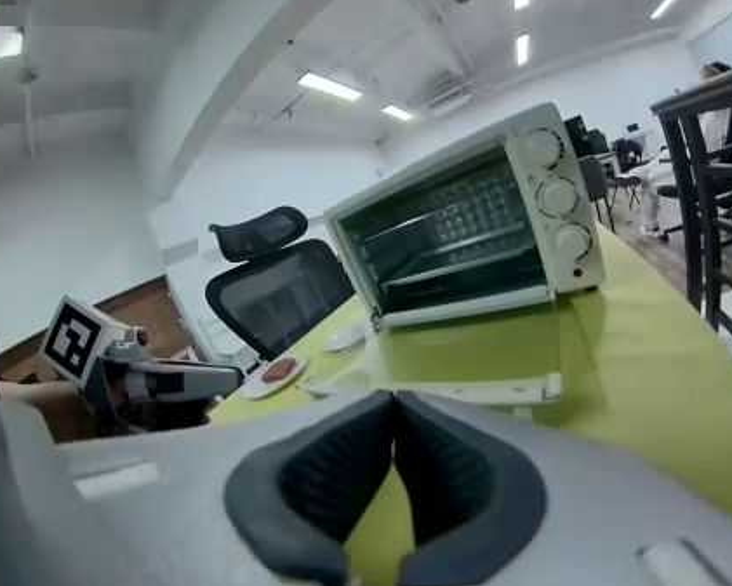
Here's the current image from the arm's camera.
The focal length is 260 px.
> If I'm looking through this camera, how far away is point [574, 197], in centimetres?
Around 24 centimeters
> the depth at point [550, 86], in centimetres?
Around 347 centimeters
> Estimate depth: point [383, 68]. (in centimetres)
Around 335 centimeters
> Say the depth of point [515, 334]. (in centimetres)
Around 33 centimeters
